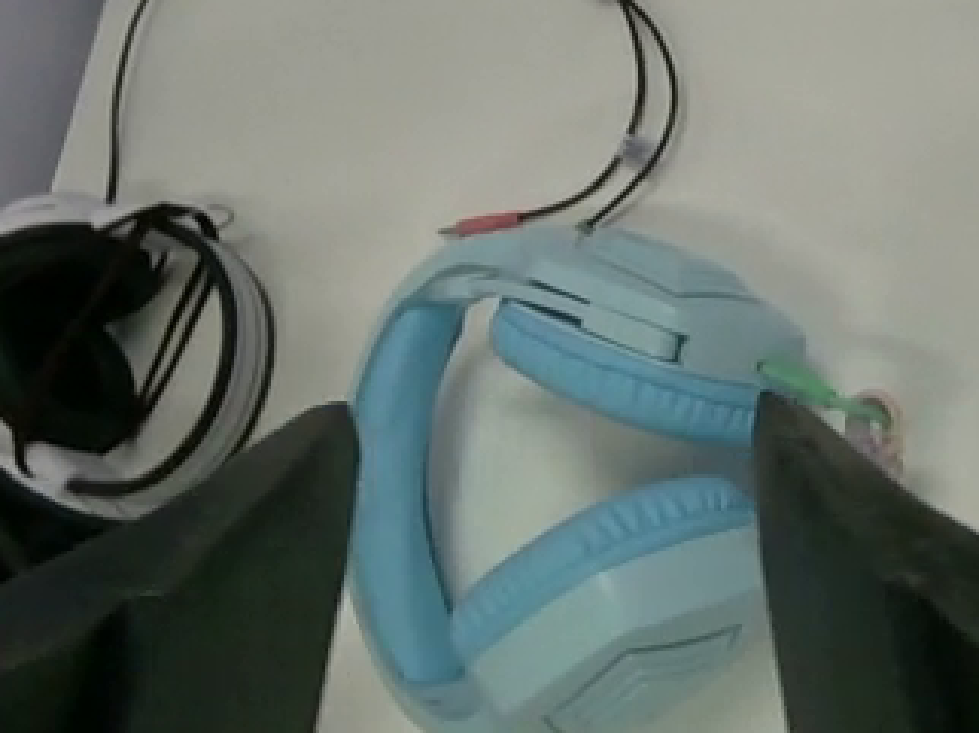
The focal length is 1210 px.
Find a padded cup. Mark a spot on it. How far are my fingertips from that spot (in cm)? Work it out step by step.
Where the fingertips would meet: pixel (553, 423), depth ≈ 14.9 cm
Padded cup: pixel (682, 509), depth ≈ 36.0 cm
Forward = object depth - fingertip depth = 36.0 - 14.9 = 21.1 cm
Right of the fingertips ≈ 3.1 cm
Down from the fingertips ≈ 5.3 cm
Total distance = √(forward² + right² + down²) = √(21.1² + 3.1² + 5.3²) = 22.0 cm
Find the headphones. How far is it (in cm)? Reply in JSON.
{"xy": [65, 266], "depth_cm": 64.1}
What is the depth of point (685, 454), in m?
0.451
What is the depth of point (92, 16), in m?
0.921
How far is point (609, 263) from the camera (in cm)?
39.5
